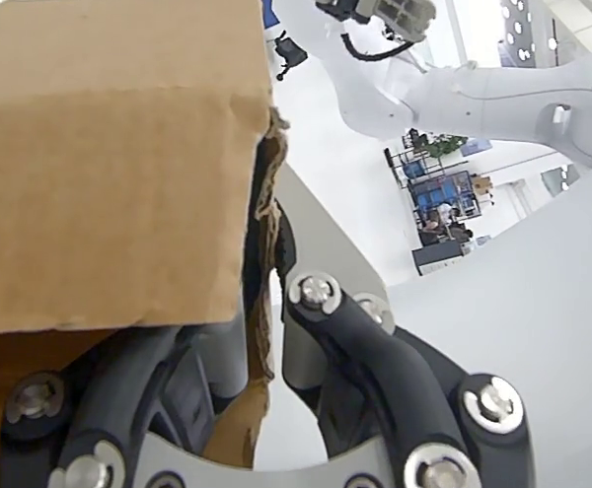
- Say the depth of the point at (418, 476). In meters, please.
- ~0.069 m
- what is distance of the carton at (23, 188) to the camera
In meters, please.
- ~0.065 m
- When you look at this picture and think about how far things are from the camera, which would you say is nearer, the point at (443, 322) or the point at (196, 99)?
- the point at (196, 99)
- What depth does the camera see the point at (168, 31) at in meters?
- ~0.093 m
- Distance, the carton at (23, 188) to the point at (443, 322) in meters?
- ~0.404 m
- Compare the depth of the point at (483, 265) and the point at (486, 13). Which is farther?
- the point at (486, 13)
- Find the depth of the point at (449, 409). In meters, please.
- ~0.077 m
